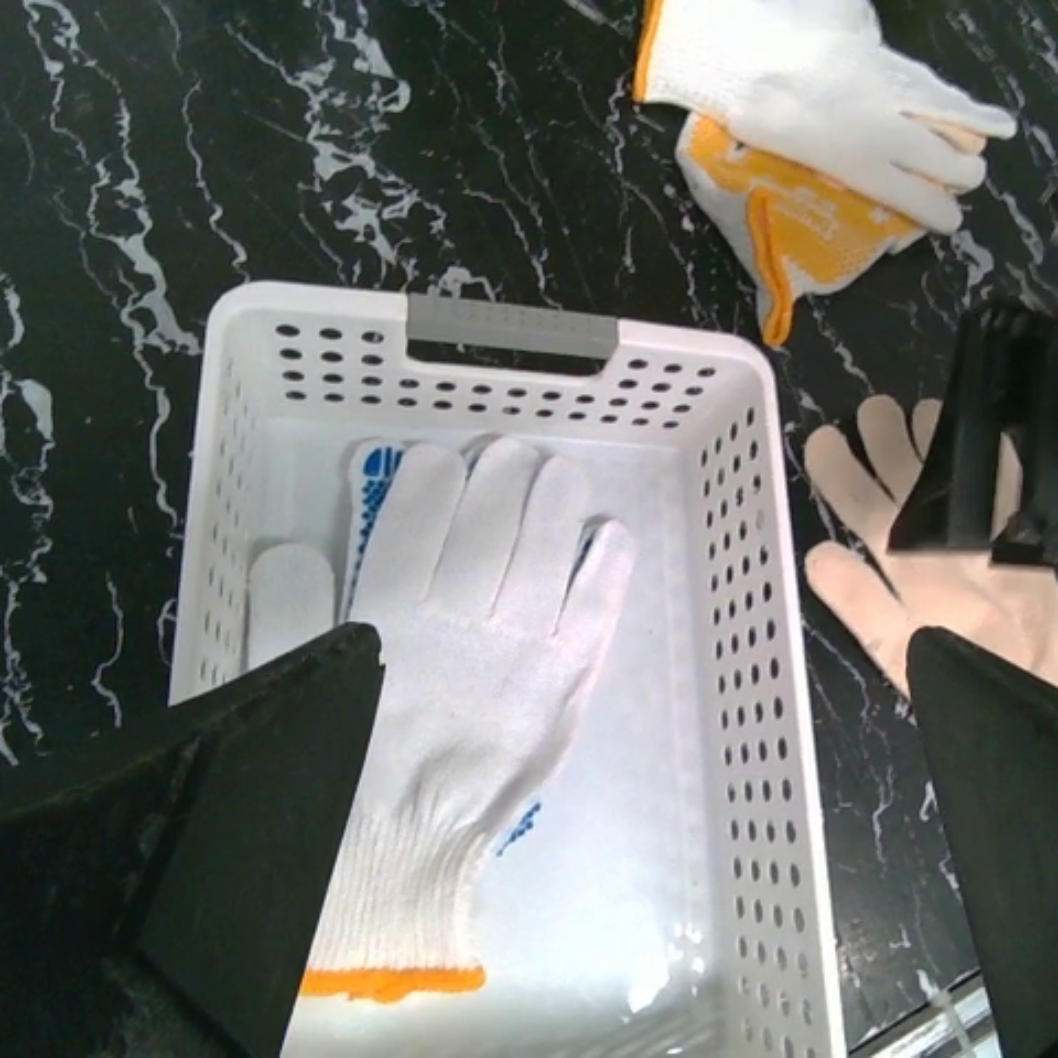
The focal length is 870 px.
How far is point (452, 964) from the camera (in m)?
0.295
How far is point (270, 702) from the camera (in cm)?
10.8
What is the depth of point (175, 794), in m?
0.087
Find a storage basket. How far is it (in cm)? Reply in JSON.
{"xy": [655, 920], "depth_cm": 35.5}
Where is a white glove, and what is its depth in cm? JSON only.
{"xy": [483, 611], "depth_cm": 35.6}
